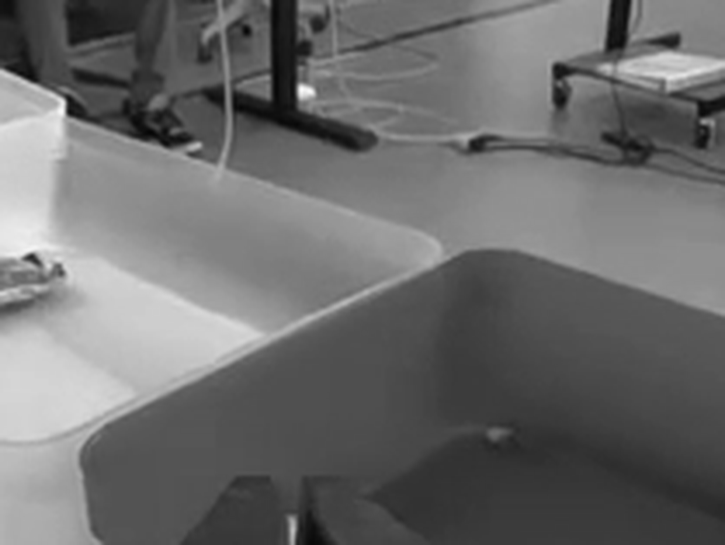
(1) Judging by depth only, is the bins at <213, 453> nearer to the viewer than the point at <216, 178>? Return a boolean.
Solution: True
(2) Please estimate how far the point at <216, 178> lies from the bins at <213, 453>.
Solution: My estimate is 0.2 m.
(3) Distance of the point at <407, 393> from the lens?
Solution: The depth is 0.4 m.
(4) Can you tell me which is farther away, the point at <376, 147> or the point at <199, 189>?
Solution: The point at <376, 147>, by depth.
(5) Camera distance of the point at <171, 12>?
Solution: Its depth is about 2.9 m.
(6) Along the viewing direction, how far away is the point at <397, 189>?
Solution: Its depth is about 3.0 m.
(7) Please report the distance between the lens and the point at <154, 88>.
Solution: That's 3.1 m.
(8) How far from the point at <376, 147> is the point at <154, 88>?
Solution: approx 0.6 m
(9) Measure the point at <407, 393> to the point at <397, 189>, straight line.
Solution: I get 2.6 m.
